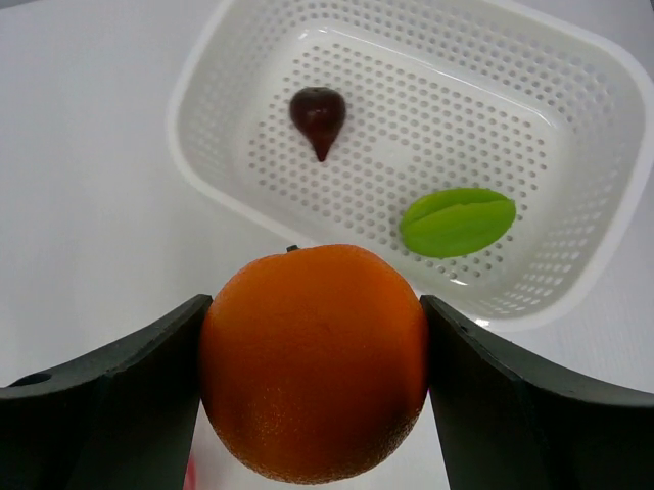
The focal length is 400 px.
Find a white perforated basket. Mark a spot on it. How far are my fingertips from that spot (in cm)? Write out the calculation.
Where the fingertips would meet: at (316, 302), depth: about 14.9 cm
White perforated basket: at (496, 96), depth: about 37.9 cm
Forward = object depth - fingertip depth = 37.9 - 14.9 = 23.0 cm
Right of the fingertips: about 16.5 cm
Down from the fingertips: about -16.5 cm
Distance = sqrt(forward^2 + right^2 + down^2) = sqrt(23.0^2 + 16.5^2 + (-16.5)^2) = 32.8 cm
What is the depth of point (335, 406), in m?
0.101
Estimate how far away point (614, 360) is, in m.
0.342
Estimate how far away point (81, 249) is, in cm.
41.2
